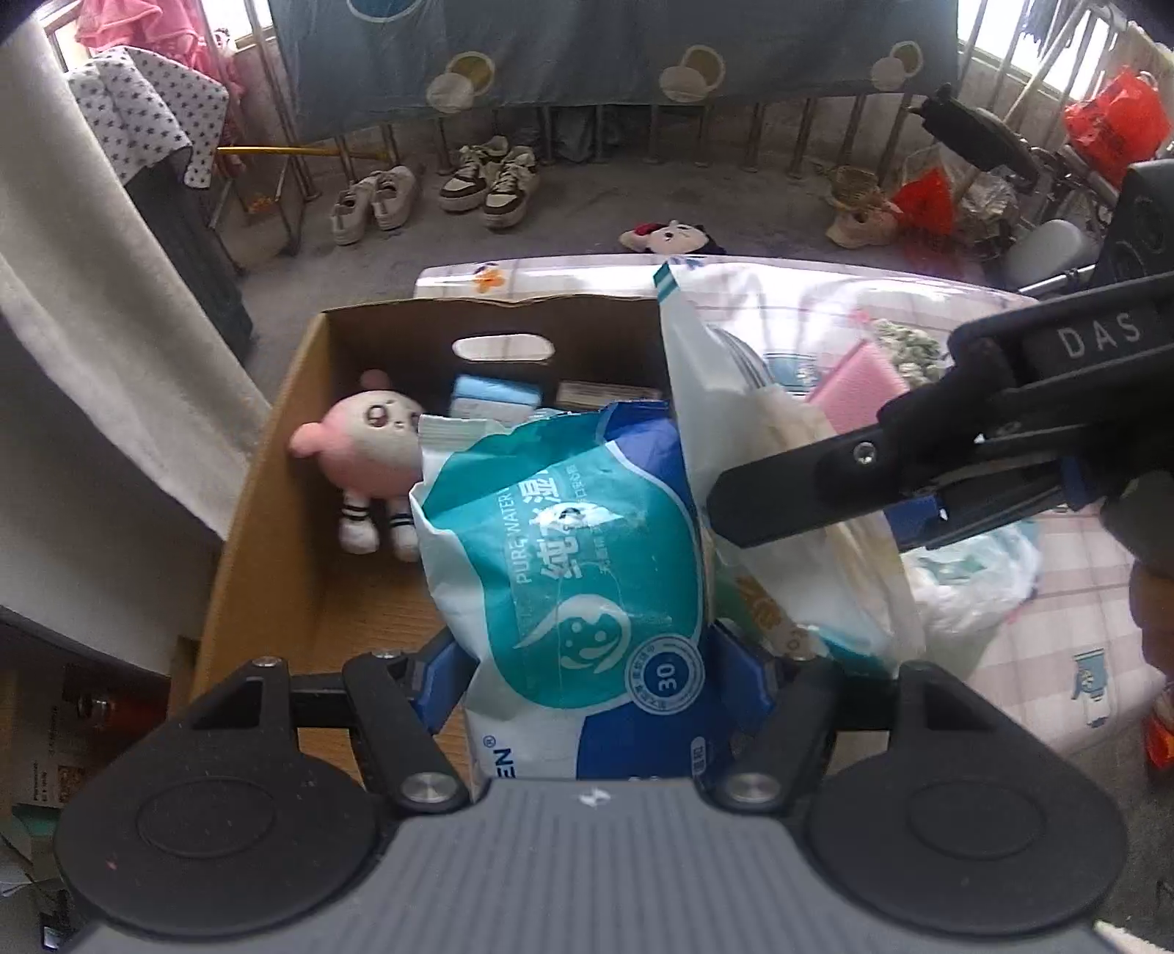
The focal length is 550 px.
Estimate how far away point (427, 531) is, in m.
0.13
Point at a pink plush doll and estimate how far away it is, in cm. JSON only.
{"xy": [365, 442], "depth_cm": 35.5}
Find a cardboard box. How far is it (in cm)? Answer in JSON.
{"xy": [295, 597], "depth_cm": 35.6}
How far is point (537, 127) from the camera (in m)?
1.28
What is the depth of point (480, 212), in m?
1.29
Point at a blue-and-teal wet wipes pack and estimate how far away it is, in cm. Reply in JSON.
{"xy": [560, 548], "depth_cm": 12.4}
